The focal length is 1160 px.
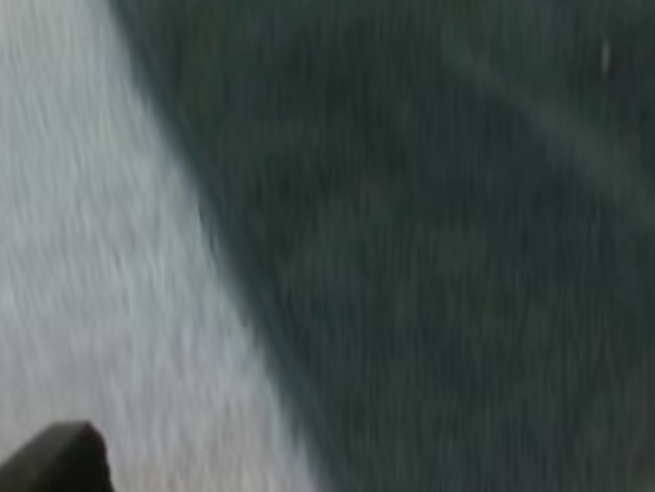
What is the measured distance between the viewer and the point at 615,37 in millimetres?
353

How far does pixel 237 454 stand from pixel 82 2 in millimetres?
142

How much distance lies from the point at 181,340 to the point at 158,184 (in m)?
0.047

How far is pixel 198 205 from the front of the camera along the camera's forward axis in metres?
0.324

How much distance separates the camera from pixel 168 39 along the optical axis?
1.119ft

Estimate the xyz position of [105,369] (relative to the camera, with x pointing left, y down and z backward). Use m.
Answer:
(0.055, 0.031, -0.297)

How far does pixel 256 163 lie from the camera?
0.329 metres

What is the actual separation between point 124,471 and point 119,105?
0.104m

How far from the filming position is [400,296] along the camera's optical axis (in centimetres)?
31.8

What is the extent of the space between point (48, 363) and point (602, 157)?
6.52 inches

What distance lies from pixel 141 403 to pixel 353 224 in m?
0.076

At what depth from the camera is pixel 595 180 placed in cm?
33.6

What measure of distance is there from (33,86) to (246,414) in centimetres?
11.3

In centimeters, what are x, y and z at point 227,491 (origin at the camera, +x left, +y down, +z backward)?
(2.4, 5.9, -28.7)

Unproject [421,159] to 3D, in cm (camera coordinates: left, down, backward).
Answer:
(-2.7, -2.5, -33.3)

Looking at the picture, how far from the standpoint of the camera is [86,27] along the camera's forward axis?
34.0 cm

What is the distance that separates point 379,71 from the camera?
0.343 m

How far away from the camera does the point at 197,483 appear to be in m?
0.287
